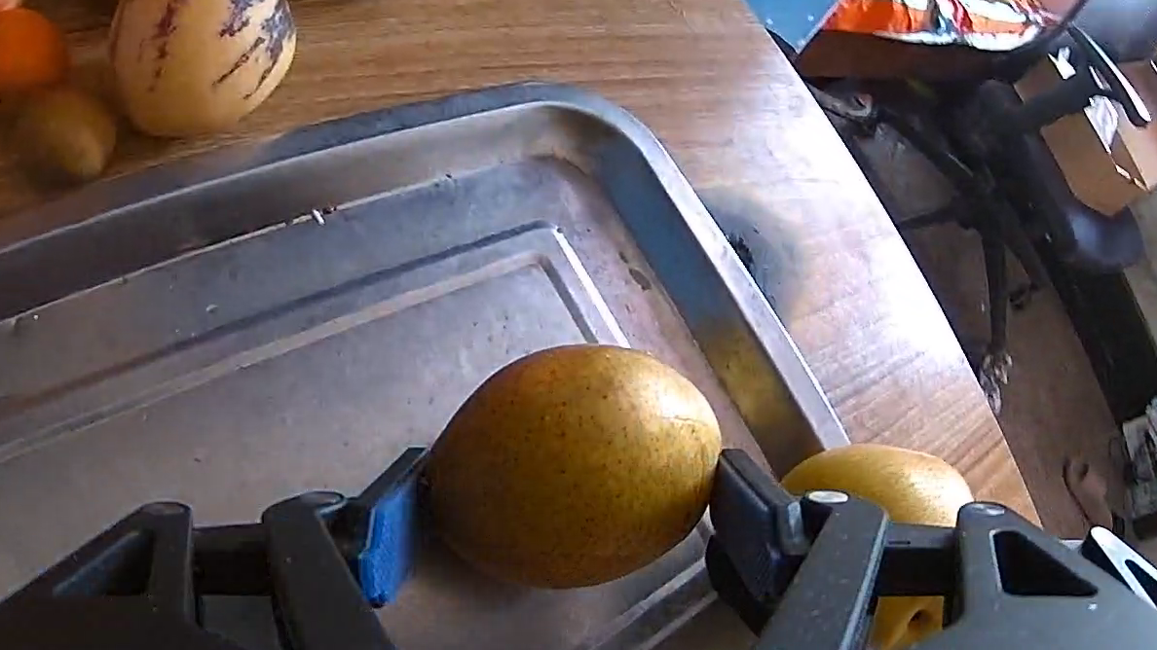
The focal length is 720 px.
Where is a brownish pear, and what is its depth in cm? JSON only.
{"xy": [574, 464], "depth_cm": 11.8}
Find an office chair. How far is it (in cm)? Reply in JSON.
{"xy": [1095, 26], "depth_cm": 108.0}
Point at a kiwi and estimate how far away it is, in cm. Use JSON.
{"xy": [64, 138], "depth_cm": 14.8}
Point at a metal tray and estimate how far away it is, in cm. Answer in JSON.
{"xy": [199, 201], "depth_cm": 16.4}
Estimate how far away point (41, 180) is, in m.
0.157
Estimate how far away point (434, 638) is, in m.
0.152
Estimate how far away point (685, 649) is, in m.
0.173
